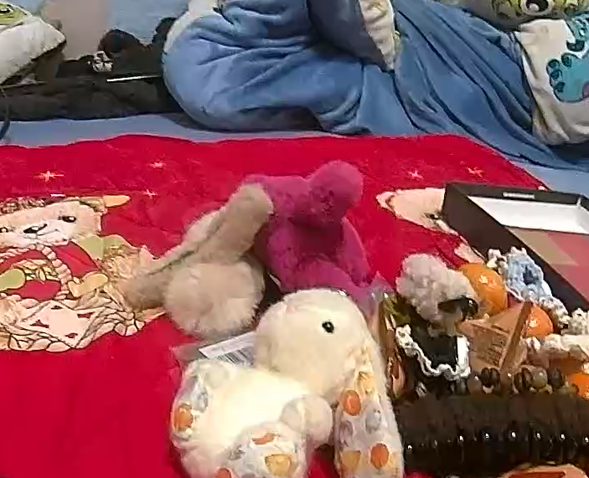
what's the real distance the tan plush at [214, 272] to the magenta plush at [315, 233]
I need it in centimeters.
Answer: ~7 cm
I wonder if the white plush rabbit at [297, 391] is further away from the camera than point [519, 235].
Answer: no
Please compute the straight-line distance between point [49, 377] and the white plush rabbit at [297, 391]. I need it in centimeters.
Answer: ~14 cm
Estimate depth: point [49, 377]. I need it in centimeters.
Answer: ~24 cm
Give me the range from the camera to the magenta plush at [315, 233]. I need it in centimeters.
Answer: ~31 cm
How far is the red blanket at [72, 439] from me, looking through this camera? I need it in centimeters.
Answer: ~21 cm
